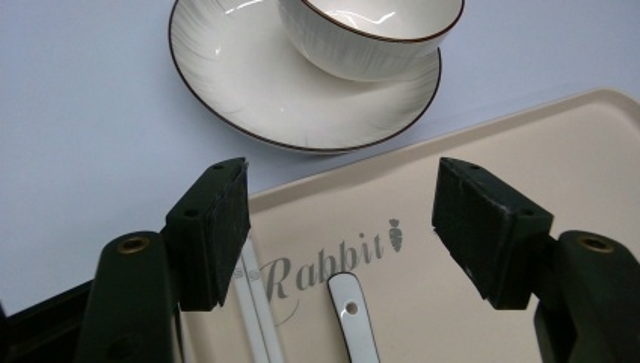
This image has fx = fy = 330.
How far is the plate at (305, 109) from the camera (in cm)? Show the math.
Physical size ≈ 16.0 cm
Edge pixels: (169, 39), (418, 118)
Size in pixels = √((418 − 169)² + (118 − 39)²) = 261 px
Distance = focal length × physical size ÷ size in pixels = 330 × 16.0 ÷ 261 = 20.2 cm
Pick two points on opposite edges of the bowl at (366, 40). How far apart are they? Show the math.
Physical size ≈ 8.9 cm
Edge pixels: (290, 40), (443, 40)
Size in pixels = 443 − 290 = 153 px
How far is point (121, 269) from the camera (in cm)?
6.2
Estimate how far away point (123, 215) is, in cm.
18.1
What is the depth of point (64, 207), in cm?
17.7
